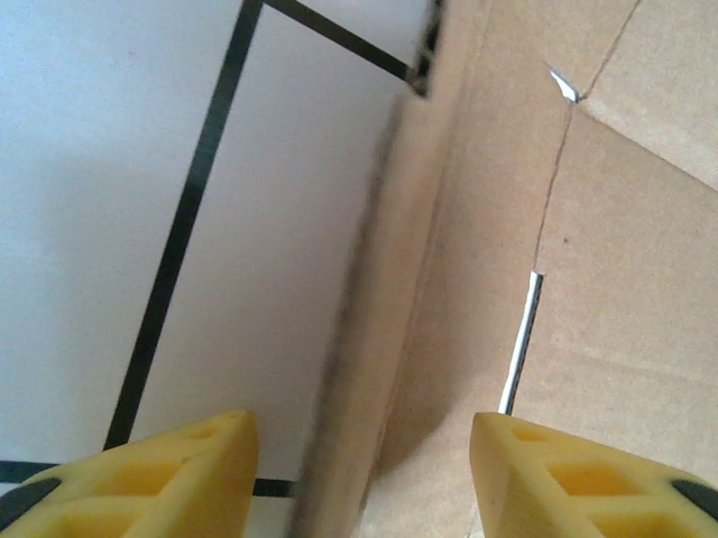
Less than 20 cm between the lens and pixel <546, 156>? Yes
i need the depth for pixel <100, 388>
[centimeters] 8.2
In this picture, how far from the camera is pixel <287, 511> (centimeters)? 10.1
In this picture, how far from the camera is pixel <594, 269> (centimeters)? 13.6
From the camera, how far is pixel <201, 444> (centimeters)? 7.6
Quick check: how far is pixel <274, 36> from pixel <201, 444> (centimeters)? 8.0
